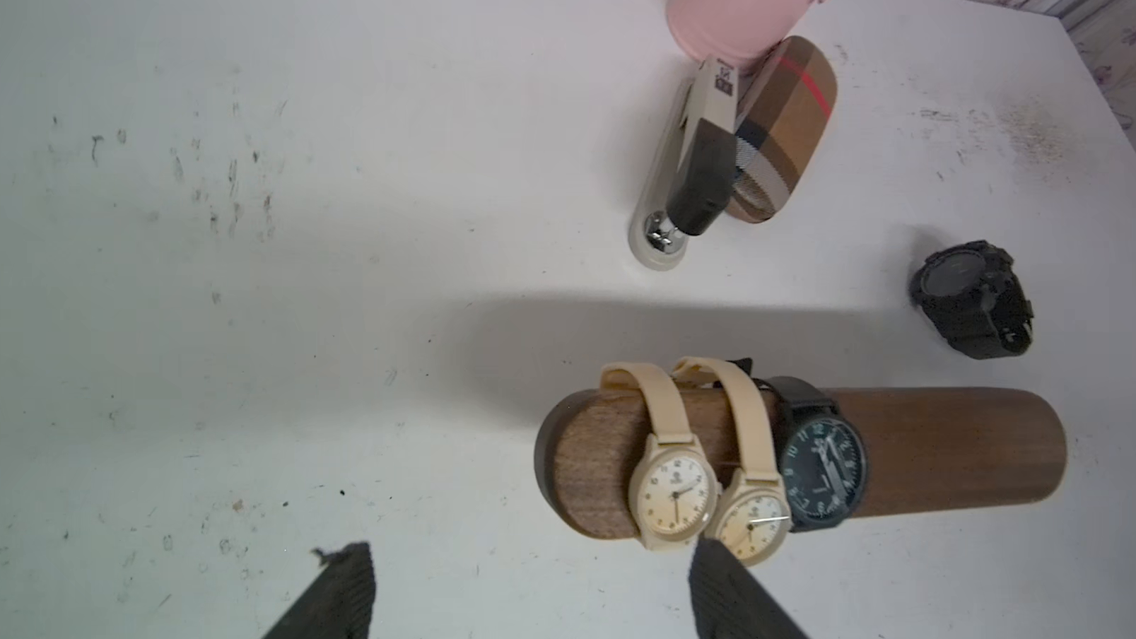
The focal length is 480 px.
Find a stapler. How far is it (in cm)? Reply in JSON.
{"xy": [687, 192], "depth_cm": 25.4}
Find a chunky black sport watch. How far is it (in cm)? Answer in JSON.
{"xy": [965, 290], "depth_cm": 31.0}
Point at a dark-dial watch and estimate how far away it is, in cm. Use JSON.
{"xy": [819, 442], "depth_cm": 18.2}
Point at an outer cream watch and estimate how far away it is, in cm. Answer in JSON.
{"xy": [673, 487], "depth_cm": 16.4}
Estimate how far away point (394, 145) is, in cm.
28.6
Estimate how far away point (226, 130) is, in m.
0.26
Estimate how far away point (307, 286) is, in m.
0.25
